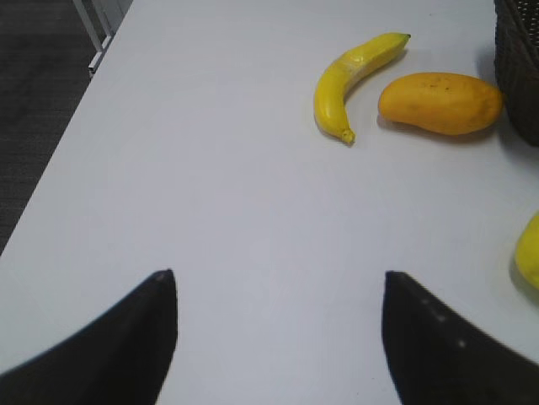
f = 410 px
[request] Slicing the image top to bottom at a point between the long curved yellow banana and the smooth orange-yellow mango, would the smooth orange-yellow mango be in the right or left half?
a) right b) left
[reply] a
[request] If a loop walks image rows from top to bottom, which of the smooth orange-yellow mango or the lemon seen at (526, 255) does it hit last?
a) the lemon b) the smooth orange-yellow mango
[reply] a
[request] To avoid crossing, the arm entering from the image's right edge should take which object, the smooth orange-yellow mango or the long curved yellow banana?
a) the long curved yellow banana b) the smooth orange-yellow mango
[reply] b
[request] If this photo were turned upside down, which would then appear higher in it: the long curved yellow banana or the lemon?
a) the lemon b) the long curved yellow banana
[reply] a
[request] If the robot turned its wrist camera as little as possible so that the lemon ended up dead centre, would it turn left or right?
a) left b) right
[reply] b
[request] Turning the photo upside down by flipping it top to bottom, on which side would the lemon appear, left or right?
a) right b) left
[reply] a
